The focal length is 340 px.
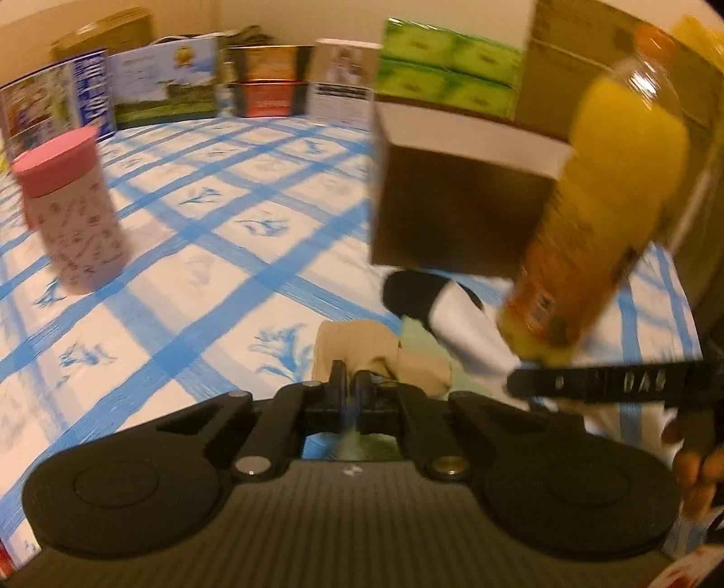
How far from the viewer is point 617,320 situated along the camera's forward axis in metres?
0.293

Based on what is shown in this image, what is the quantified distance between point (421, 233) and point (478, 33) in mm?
1031

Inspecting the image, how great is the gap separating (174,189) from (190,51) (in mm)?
436

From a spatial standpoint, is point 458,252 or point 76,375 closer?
point 76,375

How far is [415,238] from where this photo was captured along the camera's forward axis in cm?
29.4

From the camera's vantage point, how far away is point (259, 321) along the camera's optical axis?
0.821 feet

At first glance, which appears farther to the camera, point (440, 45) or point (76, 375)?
point (440, 45)

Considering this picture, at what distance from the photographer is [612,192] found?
0.155 metres

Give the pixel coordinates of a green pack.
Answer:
[445, 63]

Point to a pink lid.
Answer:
(59,163)

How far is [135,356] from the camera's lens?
208mm

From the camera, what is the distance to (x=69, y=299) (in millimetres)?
233

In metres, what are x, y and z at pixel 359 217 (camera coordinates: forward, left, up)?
(0.376, -0.008, 0.077)

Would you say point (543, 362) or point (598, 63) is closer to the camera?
point (543, 362)

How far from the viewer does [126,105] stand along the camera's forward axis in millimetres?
584

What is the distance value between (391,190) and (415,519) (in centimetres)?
24.7

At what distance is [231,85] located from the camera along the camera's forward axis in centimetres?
63.1

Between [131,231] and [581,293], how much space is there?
16.91 inches

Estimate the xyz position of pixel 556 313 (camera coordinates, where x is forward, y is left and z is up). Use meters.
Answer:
(0.215, -0.151, -0.021)
